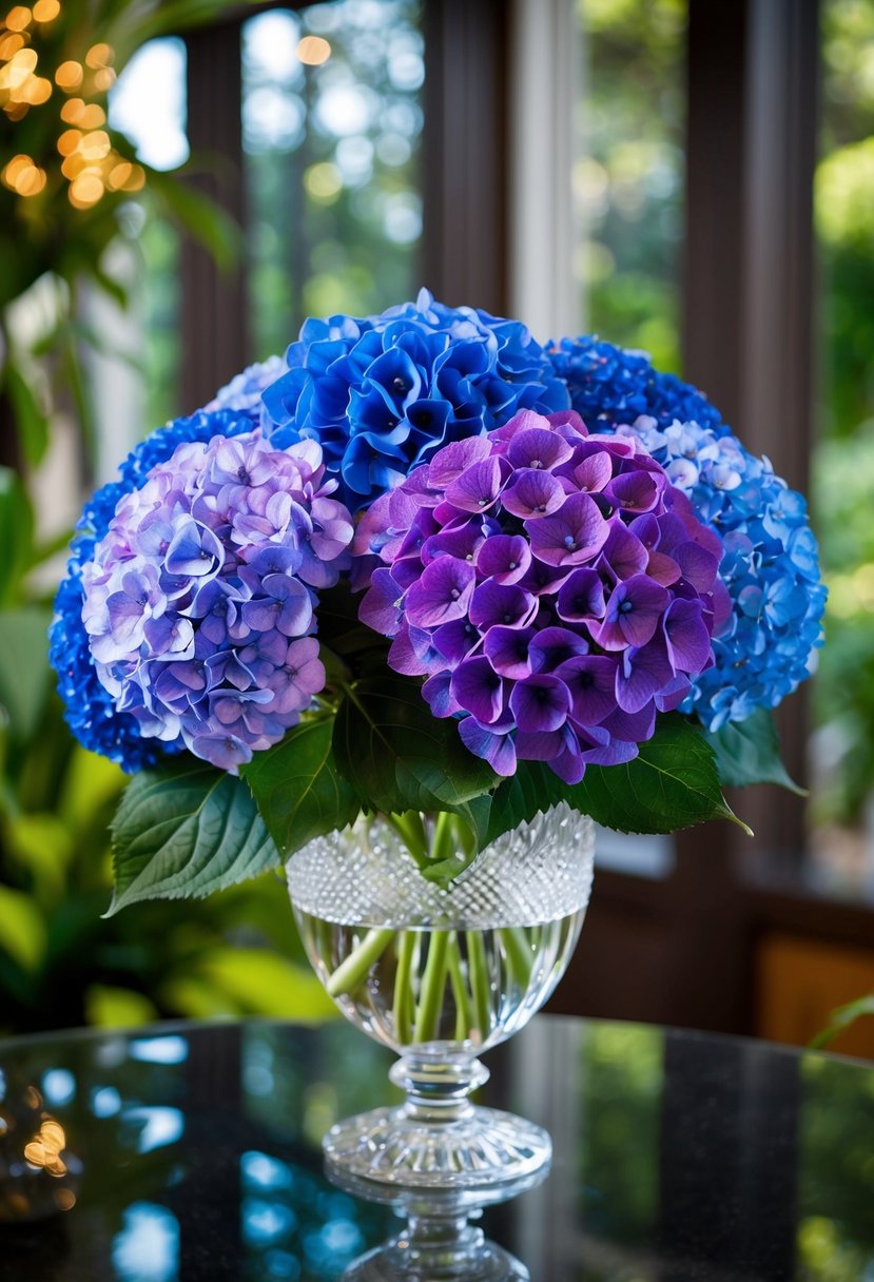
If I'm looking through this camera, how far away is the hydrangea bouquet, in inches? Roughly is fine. In camera coordinates, the hydrangea bouquet has a depth of 44 in.
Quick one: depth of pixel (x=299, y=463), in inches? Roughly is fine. The camera sees pixel (x=299, y=463) at a depth of 46 in.
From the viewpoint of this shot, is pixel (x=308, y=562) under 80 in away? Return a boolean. True
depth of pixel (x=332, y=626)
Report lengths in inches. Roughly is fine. Pixel (x=332, y=626) appears at a camera distance of 47 in.
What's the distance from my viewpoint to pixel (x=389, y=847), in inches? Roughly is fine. The z-distance from the camera to pixel (x=389, y=847) is 51 in.
